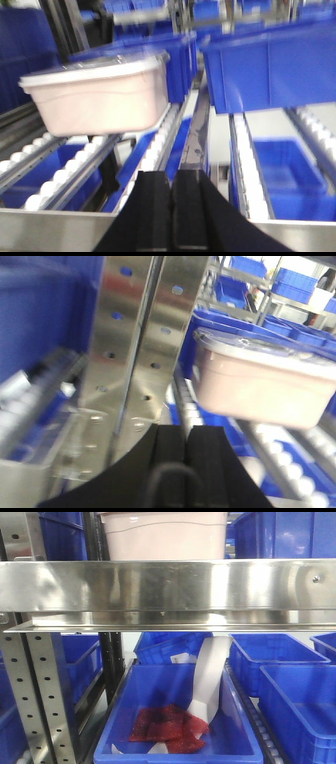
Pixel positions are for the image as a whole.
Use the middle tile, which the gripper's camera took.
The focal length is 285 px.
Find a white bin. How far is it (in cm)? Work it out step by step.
Location: (262, 387)
Opposite edges: (195, 366), (332, 396)
Size in the image = √((332 - 195)² + (396 - 366)²) = 140 px
Real size ≈ 27.8 cm
Distance = focal length × real size / size in the image = 285 × 27.8 / 140 = 56.6 cm
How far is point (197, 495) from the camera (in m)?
0.07
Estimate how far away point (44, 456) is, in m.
0.29
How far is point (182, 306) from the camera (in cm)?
32.9
